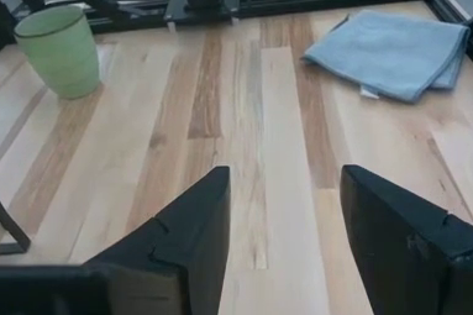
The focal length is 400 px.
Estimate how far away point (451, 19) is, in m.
0.572
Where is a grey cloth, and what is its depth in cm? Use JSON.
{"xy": [392, 52], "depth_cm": 52.0}
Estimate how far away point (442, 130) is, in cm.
42.1
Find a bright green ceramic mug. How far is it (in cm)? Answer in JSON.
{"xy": [54, 32], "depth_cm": 48.4}
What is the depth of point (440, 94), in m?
0.466
